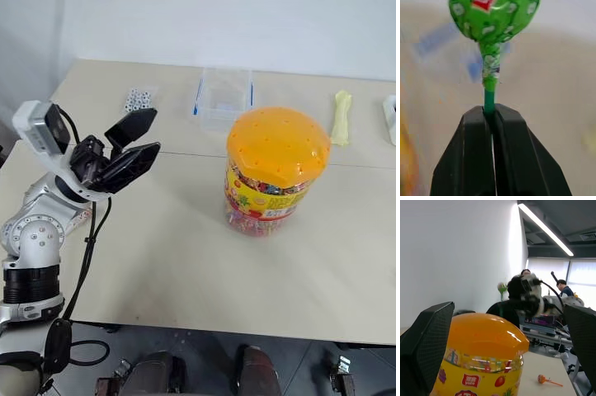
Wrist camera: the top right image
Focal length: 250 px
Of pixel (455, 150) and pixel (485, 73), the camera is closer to pixel (455, 150).
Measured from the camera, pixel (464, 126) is three inches away.
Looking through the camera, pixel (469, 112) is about three inches away.
